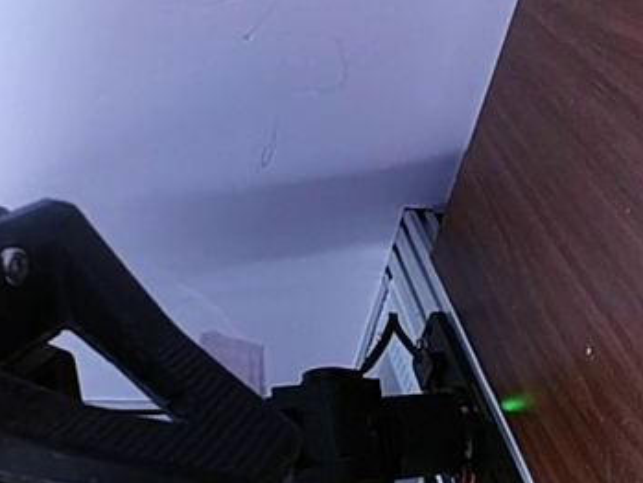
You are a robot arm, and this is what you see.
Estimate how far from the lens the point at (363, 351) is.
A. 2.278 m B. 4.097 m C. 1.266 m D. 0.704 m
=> D.
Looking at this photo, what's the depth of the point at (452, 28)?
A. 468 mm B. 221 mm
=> A.
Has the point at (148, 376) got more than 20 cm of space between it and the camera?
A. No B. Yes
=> A.
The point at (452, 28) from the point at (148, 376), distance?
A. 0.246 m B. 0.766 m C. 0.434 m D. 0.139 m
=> C.
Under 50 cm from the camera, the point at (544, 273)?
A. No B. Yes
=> B.
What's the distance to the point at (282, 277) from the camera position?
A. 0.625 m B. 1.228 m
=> A.
